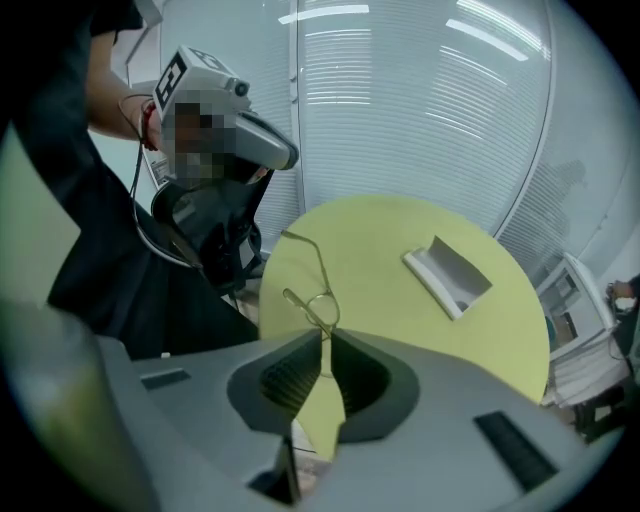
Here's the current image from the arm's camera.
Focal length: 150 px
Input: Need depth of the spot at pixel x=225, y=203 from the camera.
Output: Looks like 19.4 in.
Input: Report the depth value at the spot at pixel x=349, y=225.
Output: Close to 16.3 in.
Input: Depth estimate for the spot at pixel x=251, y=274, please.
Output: The depth is 28.0 in.
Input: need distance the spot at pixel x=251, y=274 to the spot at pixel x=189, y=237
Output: roughly 14.5 in
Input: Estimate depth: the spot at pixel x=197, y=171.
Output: 5.5 in or so.
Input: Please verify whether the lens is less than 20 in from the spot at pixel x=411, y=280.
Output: yep
